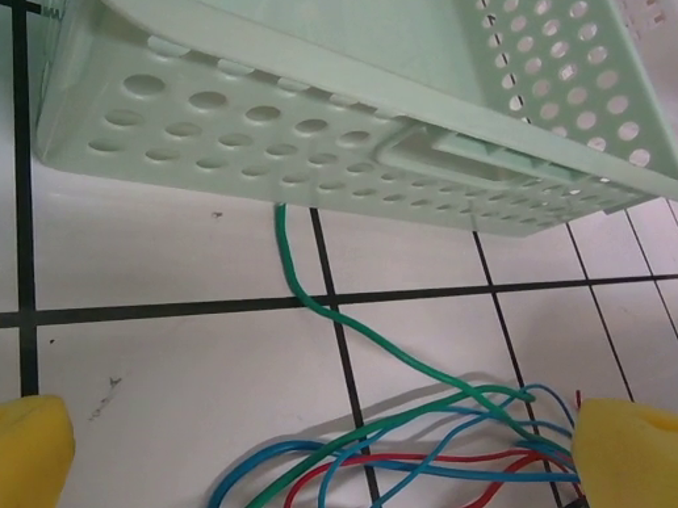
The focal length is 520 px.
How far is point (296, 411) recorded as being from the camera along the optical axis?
0.547ft

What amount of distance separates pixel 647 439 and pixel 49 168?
0.151m

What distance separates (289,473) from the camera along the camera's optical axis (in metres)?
0.154

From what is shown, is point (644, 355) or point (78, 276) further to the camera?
point (644, 355)

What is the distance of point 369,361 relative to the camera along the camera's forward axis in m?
0.192

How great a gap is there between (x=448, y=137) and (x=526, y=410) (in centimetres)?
15.5

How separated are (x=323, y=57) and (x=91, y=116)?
57 mm

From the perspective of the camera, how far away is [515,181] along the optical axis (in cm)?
18.9

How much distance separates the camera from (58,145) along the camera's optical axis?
13.1 cm

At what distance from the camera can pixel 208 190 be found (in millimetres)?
170

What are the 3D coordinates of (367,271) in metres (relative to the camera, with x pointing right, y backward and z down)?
(0.011, -0.207, 0.007)

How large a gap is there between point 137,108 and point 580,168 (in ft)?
0.430

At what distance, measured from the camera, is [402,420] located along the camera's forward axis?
0.612 ft

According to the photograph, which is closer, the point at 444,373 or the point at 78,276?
the point at 78,276

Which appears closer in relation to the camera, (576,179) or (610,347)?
(576,179)

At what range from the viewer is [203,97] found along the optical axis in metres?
0.114

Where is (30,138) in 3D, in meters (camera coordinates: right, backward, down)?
(-0.088, -0.142, -0.033)

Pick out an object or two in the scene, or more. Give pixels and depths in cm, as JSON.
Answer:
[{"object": "basket", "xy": [293, 138], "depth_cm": 13.9}]
